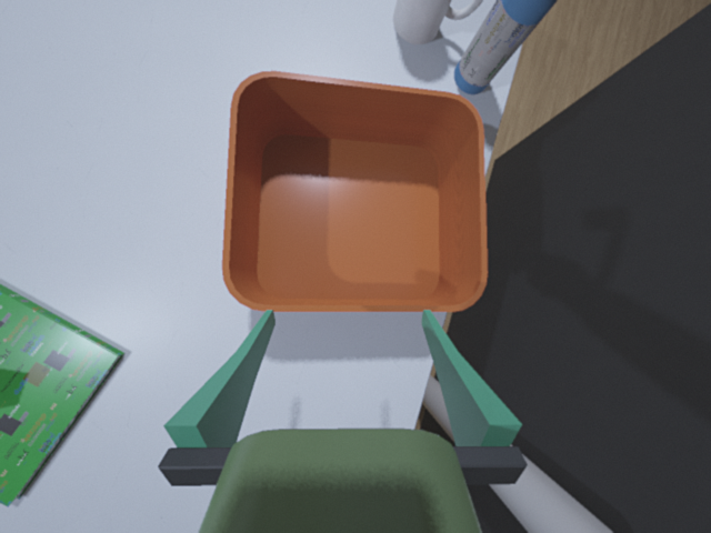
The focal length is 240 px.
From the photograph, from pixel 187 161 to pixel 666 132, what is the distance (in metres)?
0.818

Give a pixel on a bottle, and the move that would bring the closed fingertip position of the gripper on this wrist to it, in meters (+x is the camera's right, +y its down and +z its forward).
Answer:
(498, 41), offset (0.165, -0.284, 0.122)

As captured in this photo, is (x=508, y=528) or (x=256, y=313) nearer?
(x=256, y=313)

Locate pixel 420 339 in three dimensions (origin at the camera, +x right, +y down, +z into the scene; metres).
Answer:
(0.083, 0.093, 0.312)

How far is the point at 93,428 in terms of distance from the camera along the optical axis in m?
0.260

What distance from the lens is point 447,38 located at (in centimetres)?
34.8

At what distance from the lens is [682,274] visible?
376 millimetres

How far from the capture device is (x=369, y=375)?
0.301 m

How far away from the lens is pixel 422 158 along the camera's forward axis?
0.327 metres

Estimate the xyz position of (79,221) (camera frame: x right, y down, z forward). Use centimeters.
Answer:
(-30.8, -5.0, 27.2)

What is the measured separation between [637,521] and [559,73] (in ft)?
5.128

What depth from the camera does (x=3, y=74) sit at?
0.272 m

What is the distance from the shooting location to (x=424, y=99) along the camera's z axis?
0.801 feet

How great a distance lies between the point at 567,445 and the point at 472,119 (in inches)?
23.13

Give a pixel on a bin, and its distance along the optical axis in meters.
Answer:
(353,197), 0.311 meters

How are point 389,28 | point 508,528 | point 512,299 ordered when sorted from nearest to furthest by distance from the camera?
point 389,28
point 508,528
point 512,299

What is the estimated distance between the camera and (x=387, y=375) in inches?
11.94

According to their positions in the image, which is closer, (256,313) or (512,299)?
(256,313)
